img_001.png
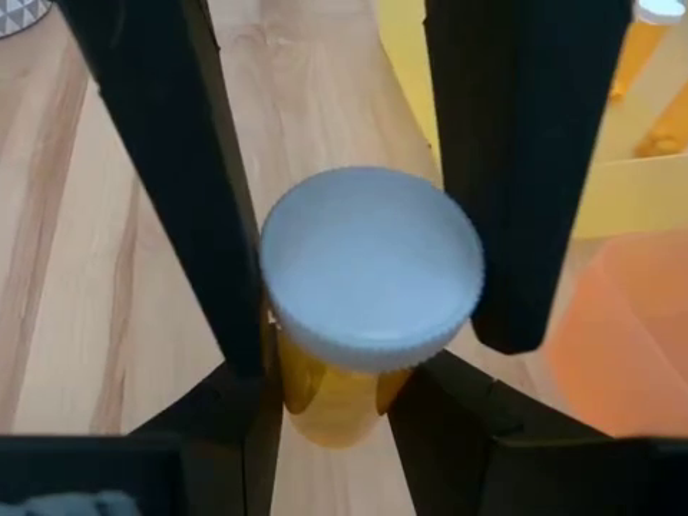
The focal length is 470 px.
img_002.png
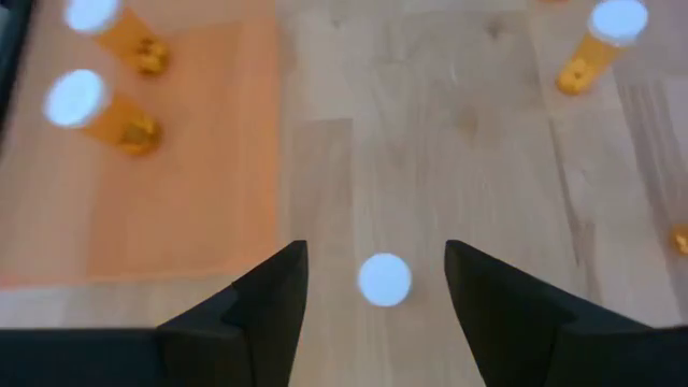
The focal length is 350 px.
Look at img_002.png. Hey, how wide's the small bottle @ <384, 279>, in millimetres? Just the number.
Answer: 27
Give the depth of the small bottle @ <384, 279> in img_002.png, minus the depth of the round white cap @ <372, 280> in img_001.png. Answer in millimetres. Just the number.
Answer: 120
